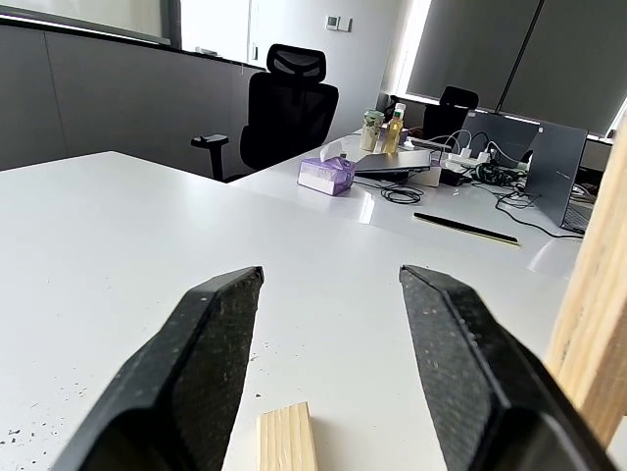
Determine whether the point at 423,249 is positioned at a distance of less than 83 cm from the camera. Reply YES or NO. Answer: YES
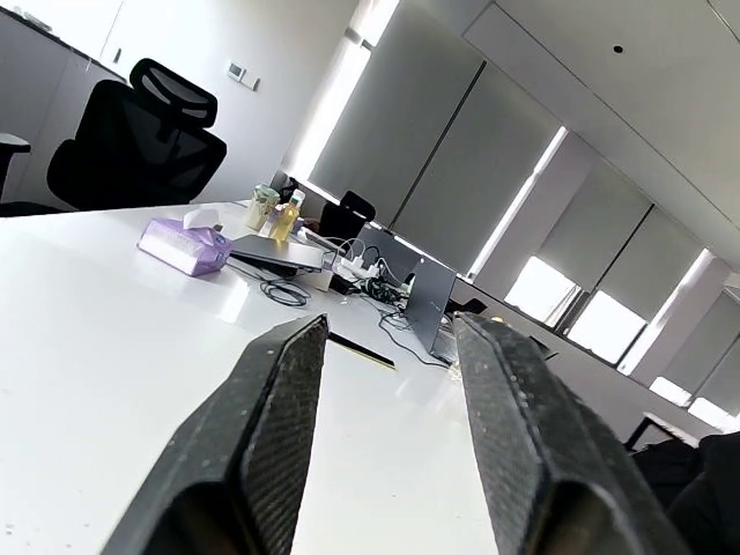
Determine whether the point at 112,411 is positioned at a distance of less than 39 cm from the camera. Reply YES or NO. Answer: YES
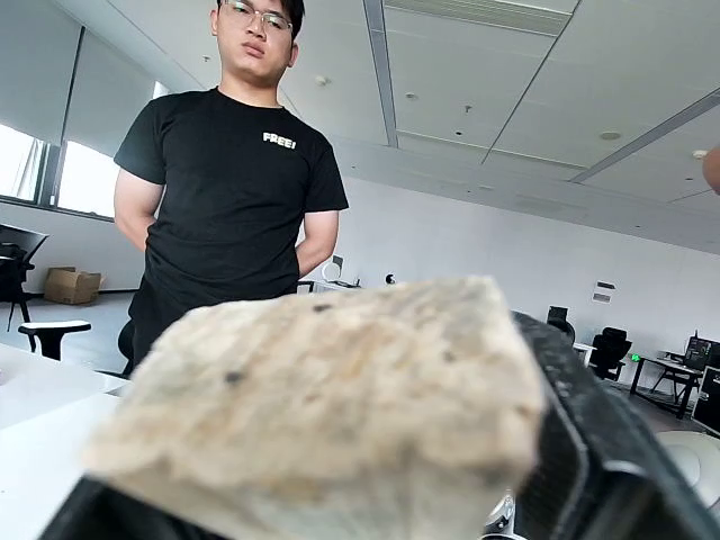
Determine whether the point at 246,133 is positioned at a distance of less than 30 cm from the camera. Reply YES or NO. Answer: NO
